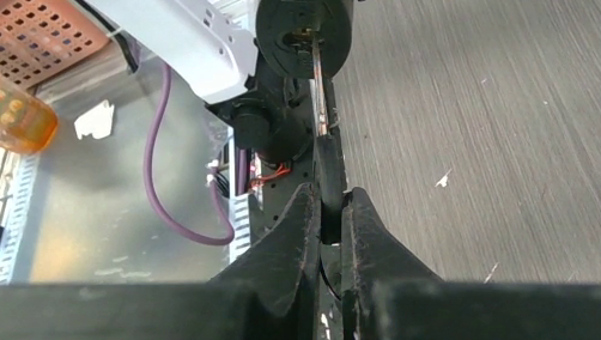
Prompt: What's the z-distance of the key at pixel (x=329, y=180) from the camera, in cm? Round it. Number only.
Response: 13

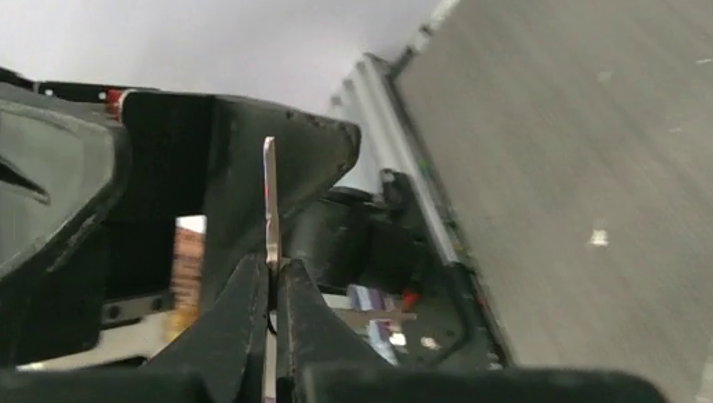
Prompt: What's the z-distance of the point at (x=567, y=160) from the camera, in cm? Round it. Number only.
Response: 46

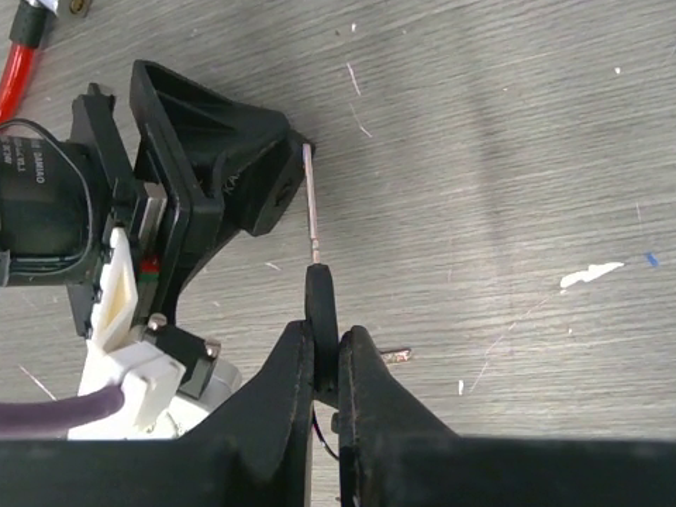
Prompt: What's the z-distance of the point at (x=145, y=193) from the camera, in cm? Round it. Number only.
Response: 20

